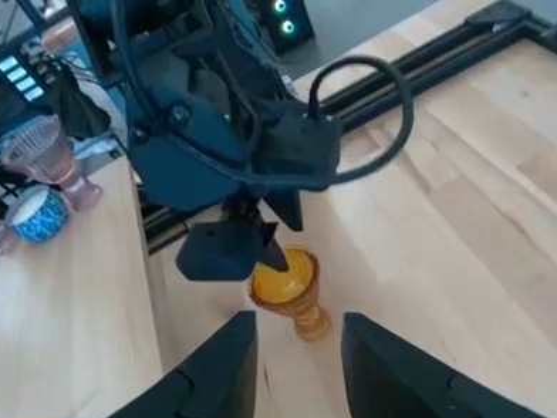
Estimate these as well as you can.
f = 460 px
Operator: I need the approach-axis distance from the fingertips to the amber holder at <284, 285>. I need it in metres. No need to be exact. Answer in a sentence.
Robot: The forward offset of the amber holder at <284, 285> from the gripper's fingertips along the tool axis is 0.28 m.
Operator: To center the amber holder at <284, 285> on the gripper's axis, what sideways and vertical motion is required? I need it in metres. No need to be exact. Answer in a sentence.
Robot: Aligning the claw with the amber holder at <284, 285> in the gripper frame takes 0.01 m to the right and 0.11 m down.
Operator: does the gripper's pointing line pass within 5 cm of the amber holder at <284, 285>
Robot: no
